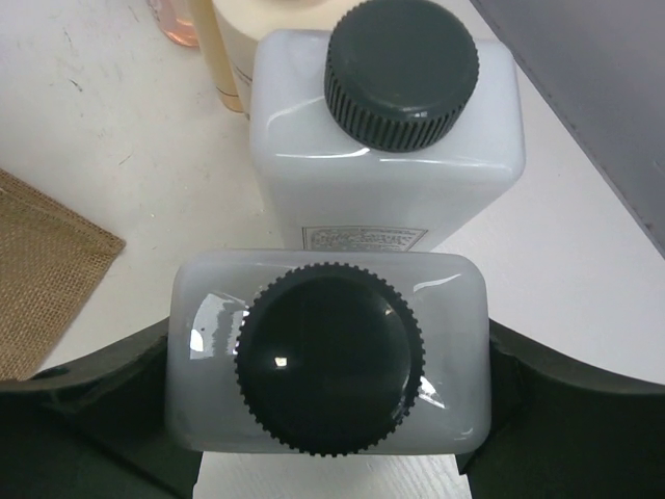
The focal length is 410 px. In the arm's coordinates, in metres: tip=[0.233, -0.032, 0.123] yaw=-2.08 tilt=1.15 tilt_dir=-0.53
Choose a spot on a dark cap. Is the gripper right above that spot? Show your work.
Dark cap: at (402, 57)
Spot straight below the gripper: (330, 300)
Offset right in the image ≈ 0.014 m
Offset up in the image ≈ 0.042 m
Image right, in the arm's axes = (cos(yaw), sin(yaw)) = (cos(-2.08), sin(-2.08)) = (-0.487, -0.873)
Image up, in the arm's axes = (-sin(yaw), cos(yaw)) = (0.873, -0.487)
Move = offset right · image right + offset up · image up = 0.014 · (-0.487, -0.873) + 0.042 · (0.873, -0.487) = (0.030, -0.033) m
Goal = tip + move = (0.233, -0.032) + (0.030, -0.033) = (0.263, -0.065) m
Distance to move = √(0.030² + (-0.033)²) = 0.045 m
Lined up (within 0.02 m)? 0.045 ≥ 0.02, so no
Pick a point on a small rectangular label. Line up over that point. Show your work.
Small rectangular label: at (361, 238)
Spot straight below the gripper: (330, 300)
Offset right in the image ≈ 0.012 m
Offset up in the image ≈ 0.022 m
Image right, in the arm's axes = (cos(yaw), sin(yaw)) = (cos(-2.08), sin(-2.08)) = (-0.487, -0.873)
Image up, in the arm's axes = (-sin(yaw), cos(yaw)) = (0.873, -0.487)
Move = offset right · image right + offset up · image up = 0.012 · (-0.487, -0.873) + 0.022 · (0.873, -0.487) = (0.013, -0.021) m
Goal = tip + move = (0.233, -0.032) + (0.013, -0.021) = (0.246, -0.053) m
Distance to move = √(0.013² + (-0.021)²) = 0.025 m
Already lined up (within 0.02 m)? 0.025 ≥ 0.02, so no
